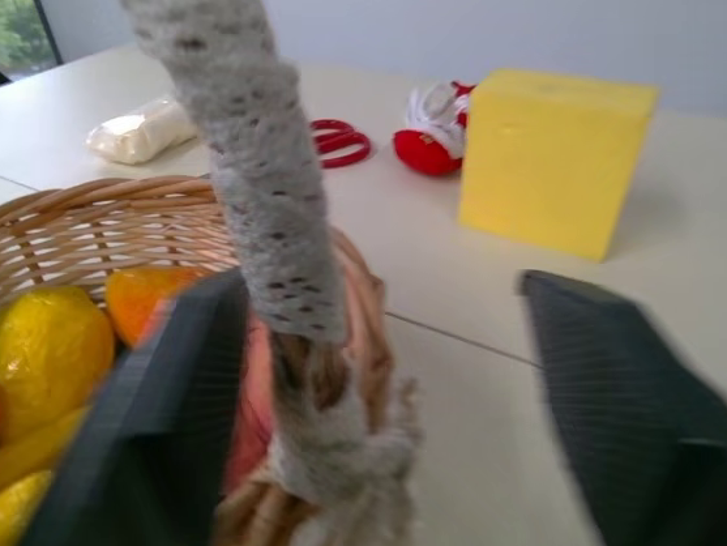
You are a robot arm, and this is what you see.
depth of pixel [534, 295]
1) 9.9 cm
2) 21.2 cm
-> 1
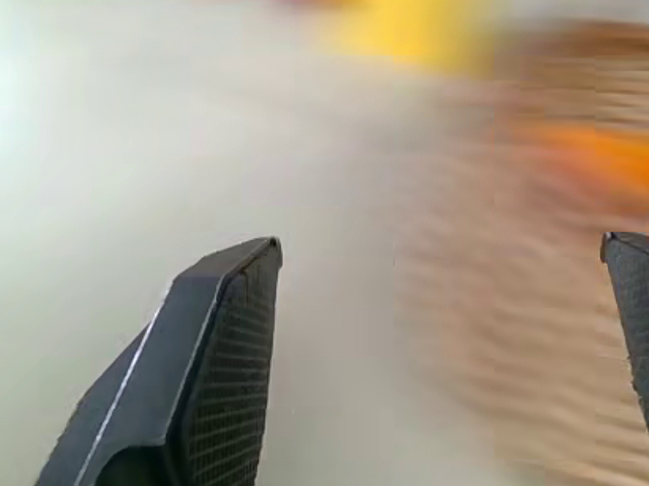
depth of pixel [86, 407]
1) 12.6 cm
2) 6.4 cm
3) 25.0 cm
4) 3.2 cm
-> 2
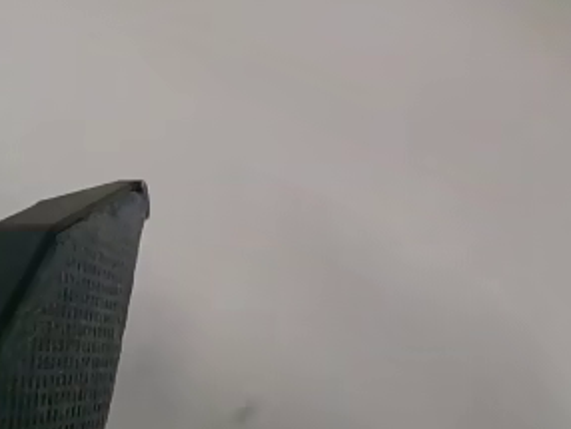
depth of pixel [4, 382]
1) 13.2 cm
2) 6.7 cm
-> 2
